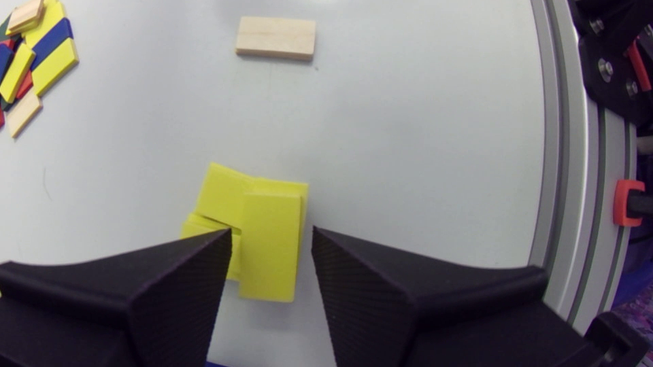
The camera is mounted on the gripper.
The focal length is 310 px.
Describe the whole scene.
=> A gripper with two black fingers is positioned over a small stack of yellow blocks on a pale, smooth table. A plain wooden block lies by itself further back, and a jumbled pile of mixed-colour blocks sits in the top left corner. A grey metal rail with black and red fittings runs along the right side.
I want to know how far point [90, 191] is from the top yellow brick at pixel [269, 217]. Report lengths in centimeters. No need to be exact.
=> roughly 12 centimetres
How far into the scene is the top yellow brick at pixel [269, 217], counting from the camera? Report lengths in centimeters. No need to be exact.
=> roughly 11 centimetres
Which is at less depth: point [515, 136] or point [365, 303]?
=> point [365, 303]
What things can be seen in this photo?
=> Coloured and plain wooden blocks, black gripper fingers, a pale tabletop, a metal rail
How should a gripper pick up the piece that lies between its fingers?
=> Close the fingers gently on its two long sides and lift straight up, so the pieces beneath aren't disturbed.
